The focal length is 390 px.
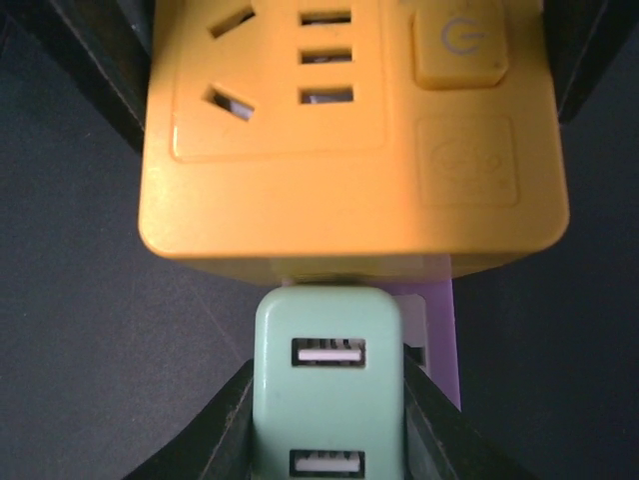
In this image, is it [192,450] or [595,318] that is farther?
[595,318]

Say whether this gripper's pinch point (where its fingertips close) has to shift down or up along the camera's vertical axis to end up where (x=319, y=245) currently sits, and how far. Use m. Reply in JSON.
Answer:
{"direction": "up", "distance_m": 0.033}

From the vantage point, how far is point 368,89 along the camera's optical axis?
0.05m

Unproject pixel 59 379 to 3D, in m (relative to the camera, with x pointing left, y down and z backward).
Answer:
(0.099, 0.053, -0.149)

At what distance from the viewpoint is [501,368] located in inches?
5.39

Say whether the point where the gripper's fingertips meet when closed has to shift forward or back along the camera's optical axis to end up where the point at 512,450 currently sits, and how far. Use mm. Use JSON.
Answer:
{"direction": "forward", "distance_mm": 33}

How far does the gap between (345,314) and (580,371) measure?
113 millimetres

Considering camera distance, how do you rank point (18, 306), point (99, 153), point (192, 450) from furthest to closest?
1. point (99, 153)
2. point (18, 306)
3. point (192, 450)

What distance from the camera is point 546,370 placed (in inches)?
5.33

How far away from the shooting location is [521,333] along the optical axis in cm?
14.0

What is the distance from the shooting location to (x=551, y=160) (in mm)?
50

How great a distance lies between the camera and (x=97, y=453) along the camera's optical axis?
139mm

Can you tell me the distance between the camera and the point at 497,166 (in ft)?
0.16

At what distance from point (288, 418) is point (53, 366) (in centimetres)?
13.1

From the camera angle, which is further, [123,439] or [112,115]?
[123,439]

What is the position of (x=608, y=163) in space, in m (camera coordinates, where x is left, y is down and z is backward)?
(-0.119, -0.032, -0.157)

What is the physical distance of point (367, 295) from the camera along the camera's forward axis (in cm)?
7.0

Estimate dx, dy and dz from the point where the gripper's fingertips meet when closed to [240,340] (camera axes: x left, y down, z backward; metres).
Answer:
(0.031, 0.004, -0.052)

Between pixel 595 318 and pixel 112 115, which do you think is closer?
pixel 112 115

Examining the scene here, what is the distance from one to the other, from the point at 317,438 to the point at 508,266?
11.3 centimetres

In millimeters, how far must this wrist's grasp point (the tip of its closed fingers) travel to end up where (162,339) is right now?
83

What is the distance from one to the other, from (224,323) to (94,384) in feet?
0.18

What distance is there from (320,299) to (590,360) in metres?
0.12

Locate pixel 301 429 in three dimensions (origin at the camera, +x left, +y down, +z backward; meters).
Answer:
(0.002, 0.031, -0.065)

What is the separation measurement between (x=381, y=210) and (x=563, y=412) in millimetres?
126

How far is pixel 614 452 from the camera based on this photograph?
0.13m

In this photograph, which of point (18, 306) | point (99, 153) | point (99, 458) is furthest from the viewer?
point (99, 153)
